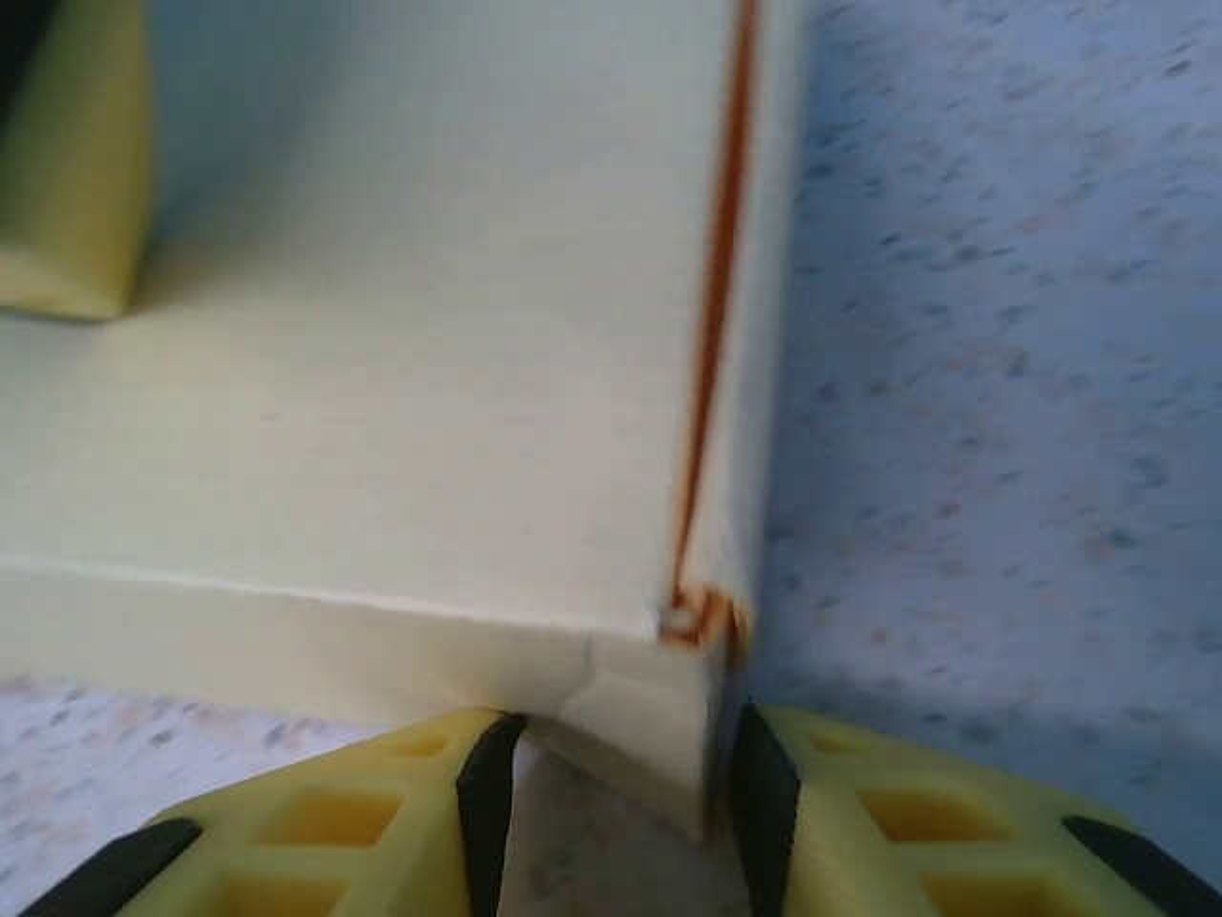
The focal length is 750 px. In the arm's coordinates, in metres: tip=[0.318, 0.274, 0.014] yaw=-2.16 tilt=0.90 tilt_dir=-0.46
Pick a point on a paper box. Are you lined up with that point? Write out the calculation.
Paper box: pixel (413, 447)
Going straight down, the gripper lands at: (624, 744)
Offset right in the picture ≈ -0.016 m
Offset up in the picture ≈ 0.026 m
Picture right, in the arm's axes = (cos(yaw), sin(yaw)) = (cos(-2.16), sin(-2.16)) = (-0.556, -0.831)
Picture up, in the arm's axes = (-sin(yaw), cos(yaw)) = (0.831, -0.556)
Move = offset right · picture right + offset up · picture up = -0.016 · (-0.556, -0.831) + 0.026 · (0.831, -0.556) = (0.031, -0.001) m
Goal = tip + move = (0.318, 0.274) + (0.031, -0.001) = (0.349, 0.273) m
Length of the move = √(0.031² + (-0.001)²) = 0.031 m
Lined up (within 0.02 m)? 0.031 ≥ 0.02, so no
